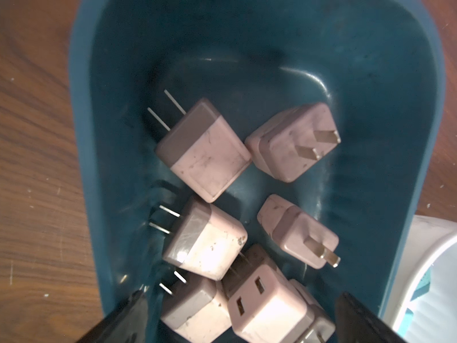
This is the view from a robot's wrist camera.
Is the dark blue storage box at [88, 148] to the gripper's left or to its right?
Left
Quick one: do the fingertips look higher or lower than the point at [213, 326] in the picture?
Higher
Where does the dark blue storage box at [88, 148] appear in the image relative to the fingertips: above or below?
Above
